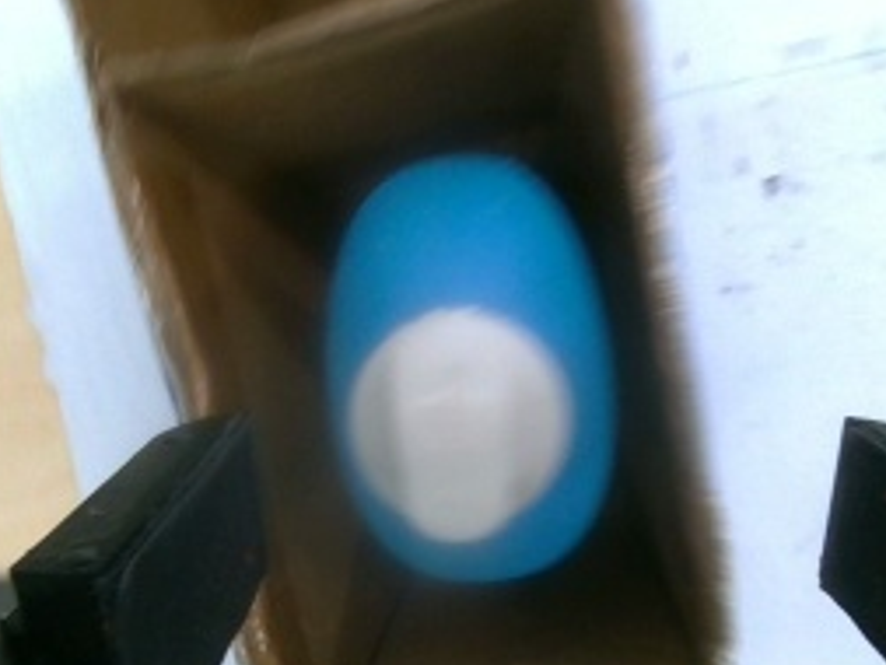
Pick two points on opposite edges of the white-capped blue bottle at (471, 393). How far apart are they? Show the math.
True size ≈ 9.4 cm
Opposite edges: (449, 155), (488, 577)
Size in pixels = √((488 − 449)² + (577 − 155)²) = 424 px
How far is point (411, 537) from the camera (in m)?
0.146
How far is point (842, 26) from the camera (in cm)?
28.1
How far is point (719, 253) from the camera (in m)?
0.297
